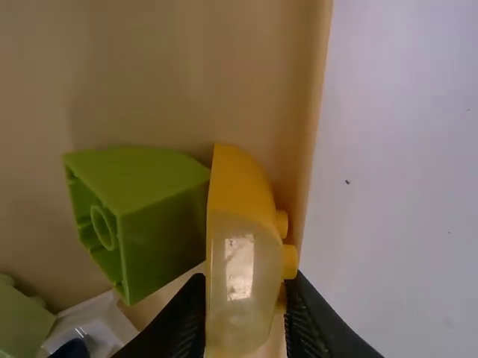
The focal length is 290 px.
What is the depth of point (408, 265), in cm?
12.3
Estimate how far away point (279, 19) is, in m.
0.07
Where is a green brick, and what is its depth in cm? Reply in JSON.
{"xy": [161, 216], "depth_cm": 6.9}
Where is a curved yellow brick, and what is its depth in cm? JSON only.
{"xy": [239, 262], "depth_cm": 6.8}
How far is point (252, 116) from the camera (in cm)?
8.3
